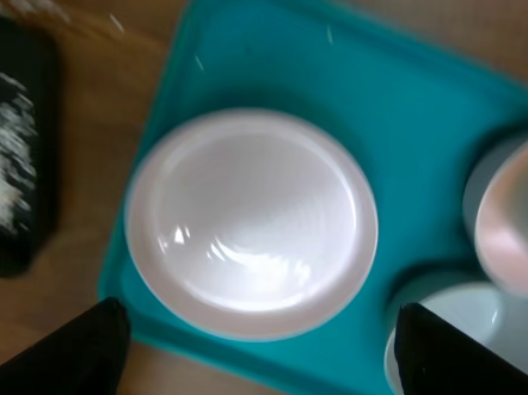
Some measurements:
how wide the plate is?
About 0.186 m.
